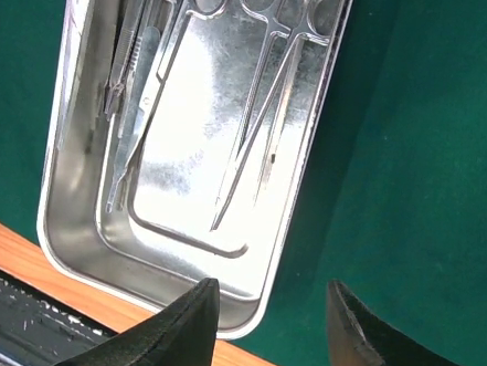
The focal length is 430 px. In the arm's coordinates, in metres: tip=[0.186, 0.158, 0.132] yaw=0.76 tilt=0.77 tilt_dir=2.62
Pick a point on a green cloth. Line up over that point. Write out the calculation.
Green cloth: at (473, 197)
Spot straight below the gripper: (331, 242)
Gap right in the image ≈ 0.078 m
Gap up in the image ≈ 0.029 m
Image right, in the arm's axes = (cos(yaw), sin(yaw)) = (cos(0.76), sin(0.76)) = (0.725, 0.689)
Image up, in the arm's axes = (-sin(yaw), cos(yaw)) = (-0.689, 0.725)
Move = gap right × image right + gap up × image up = 0.078 × (0.725, 0.689) + 0.029 × (-0.689, 0.725) = (0.037, 0.075) m
Target = tip + move = (0.186, 0.158) + (0.037, 0.075) = (0.223, 0.233) m
Distance to move = √(0.037² + 0.075²) = 0.084 m
Already lined up (within 0.02 m)? 0.084 ≥ 0.02, so no
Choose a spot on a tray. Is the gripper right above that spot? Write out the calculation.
Tray: at (212, 145)
Spot straight below the gripper: (331, 242)
Gap right in the image ≈ -0.077 m
Gap up in the image ≈ 0.060 m
Image right, in the arm's axes = (cos(yaw), sin(yaw)) = (cos(0.76), sin(0.76)) = (0.725, 0.689)
Image up, in the arm's axes = (-sin(yaw), cos(yaw)) = (-0.689, 0.725)
Move = gap right × image right + gap up × image up = -0.077 × (0.725, 0.689) + 0.060 × (-0.689, 0.725) = (-0.097, -0.010) m
Target = tip + move = (0.186, 0.158) + (-0.097, -0.010) = (0.089, 0.148) m
Distance to move = √((-0.097)² + (-0.010)²) = 0.098 m
Lined up (within 0.02 m)? 0.098 ≥ 0.02, so no
